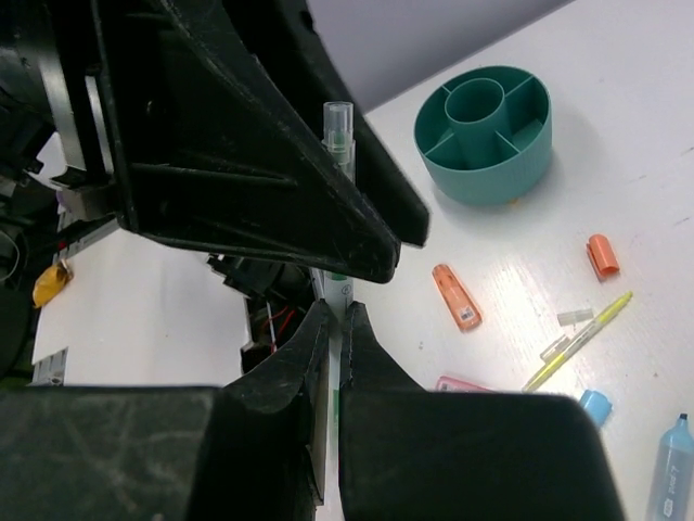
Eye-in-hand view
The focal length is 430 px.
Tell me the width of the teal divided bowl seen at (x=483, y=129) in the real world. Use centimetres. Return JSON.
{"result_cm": 15}
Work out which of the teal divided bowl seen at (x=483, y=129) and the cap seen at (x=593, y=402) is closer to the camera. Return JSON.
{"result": "cap"}
